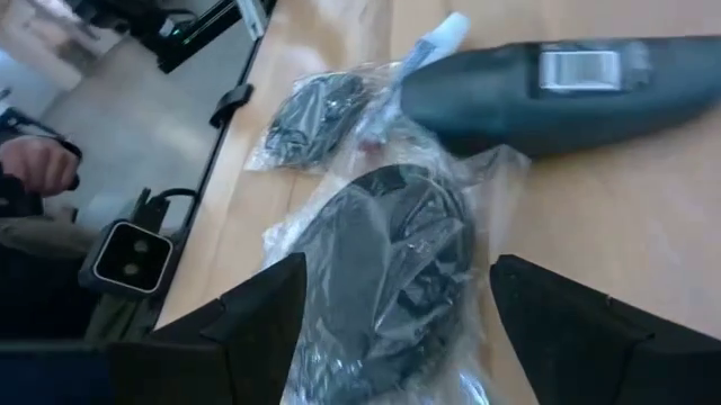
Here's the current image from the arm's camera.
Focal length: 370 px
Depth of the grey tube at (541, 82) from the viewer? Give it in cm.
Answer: 12.9 centimeters
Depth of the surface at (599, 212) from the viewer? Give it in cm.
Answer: 12.8 centimeters
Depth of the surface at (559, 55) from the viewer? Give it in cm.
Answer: 13.0 centimeters
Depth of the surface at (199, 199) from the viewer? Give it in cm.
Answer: 31.3 centimeters
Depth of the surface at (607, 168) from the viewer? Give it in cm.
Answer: 13.4 centimeters
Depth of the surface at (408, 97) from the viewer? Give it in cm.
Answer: 15.5 centimeters
